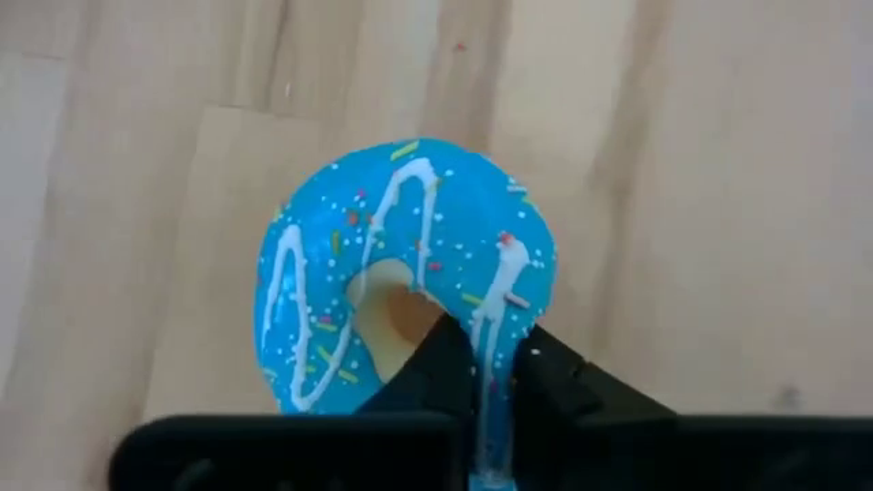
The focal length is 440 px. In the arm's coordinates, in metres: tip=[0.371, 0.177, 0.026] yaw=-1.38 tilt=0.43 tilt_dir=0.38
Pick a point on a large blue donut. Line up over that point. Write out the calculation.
Large blue donut: pixel (412, 262)
Spot straight below the gripper: (478, 309)
Gap right in the picture ~ -0.015 m
Gap up in the picture ~ 0.014 m
Picture right, in the arm's axes = (cos(yaw), sin(yaw)) = (cos(-1.38), sin(-1.38)) = (0.190, -0.982)
Picture up, in the arm's axes = (-sin(yaw), cos(yaw)) = (0.982, 0.190)
Move = gap right * picture right + gap up * picture up = -0.015 * (0.190, -0.982) + 0.014 * (0.982, 0.190) = (0.011, 0.017) m
Goal = tip + move = (0.371, 0.177) + (0.011, 0.017) = (0.382, 0.194) m
Distance to move = sqrt(0.011**2 + 0.017**2) = 0.02025 m
Lined up before moving (within 0.02 m)? 0.02025 >= 0.02, so no
